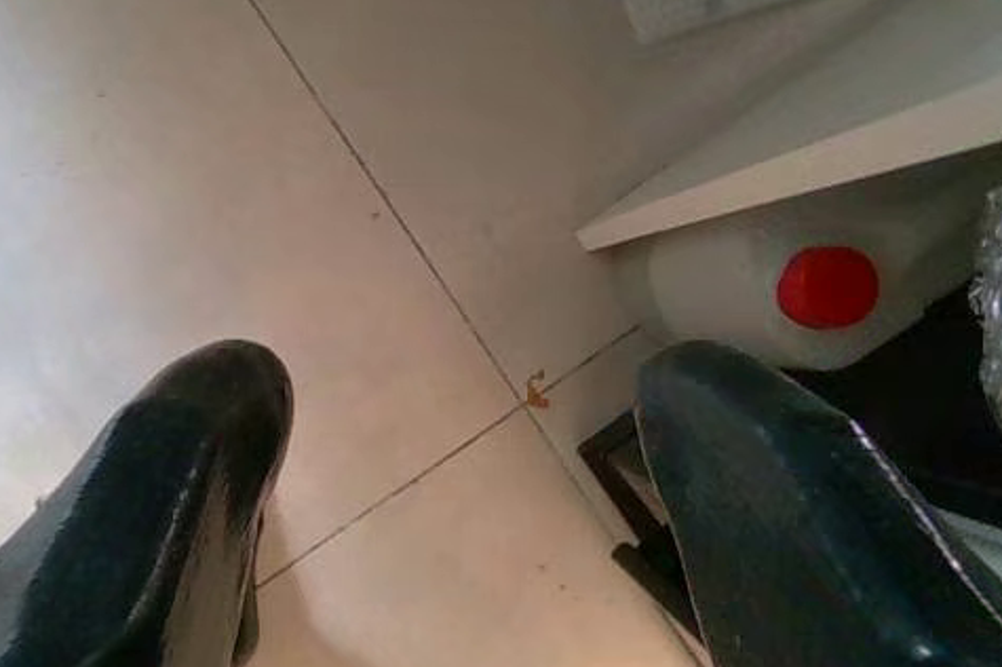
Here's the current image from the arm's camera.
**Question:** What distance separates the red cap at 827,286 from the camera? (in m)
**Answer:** 0.475 meters

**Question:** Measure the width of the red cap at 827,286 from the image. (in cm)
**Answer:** 5.5 centimeters

